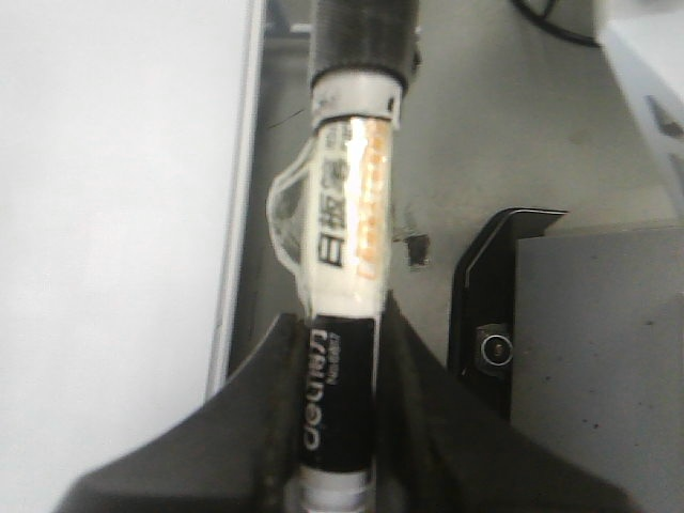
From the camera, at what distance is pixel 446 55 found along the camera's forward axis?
1.172m

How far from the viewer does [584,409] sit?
627 mm

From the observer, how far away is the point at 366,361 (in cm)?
10.5

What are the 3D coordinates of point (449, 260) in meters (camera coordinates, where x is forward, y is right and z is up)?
(1.074, 0.218, -0.056)

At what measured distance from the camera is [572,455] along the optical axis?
0.638m

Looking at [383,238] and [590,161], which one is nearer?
[383,238]

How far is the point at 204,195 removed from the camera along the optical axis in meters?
0.424

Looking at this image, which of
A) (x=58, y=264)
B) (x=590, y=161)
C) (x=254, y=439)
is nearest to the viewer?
(x=254, y=439)

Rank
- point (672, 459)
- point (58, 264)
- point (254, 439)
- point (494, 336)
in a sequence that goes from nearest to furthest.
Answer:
point (254, 439) → point (58, 264) → point (672, 459) → point (494, 336)

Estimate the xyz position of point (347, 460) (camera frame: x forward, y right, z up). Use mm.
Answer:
(102, 1, -44)

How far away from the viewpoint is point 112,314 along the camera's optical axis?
1.180ft

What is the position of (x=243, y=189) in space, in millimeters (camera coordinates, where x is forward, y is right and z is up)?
(450, -86, 37)

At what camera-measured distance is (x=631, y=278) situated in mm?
579

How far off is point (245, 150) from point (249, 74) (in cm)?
6.7

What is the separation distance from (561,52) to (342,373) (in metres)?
1.209

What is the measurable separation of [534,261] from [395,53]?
0.754m

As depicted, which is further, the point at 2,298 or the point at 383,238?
the point at 2,298

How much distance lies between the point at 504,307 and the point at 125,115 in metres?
0.731

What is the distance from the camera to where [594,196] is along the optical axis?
106.5 cm

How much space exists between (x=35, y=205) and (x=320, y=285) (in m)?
0.286

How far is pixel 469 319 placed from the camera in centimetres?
93.2

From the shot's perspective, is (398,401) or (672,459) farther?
(672,459)

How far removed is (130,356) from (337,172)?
319mm
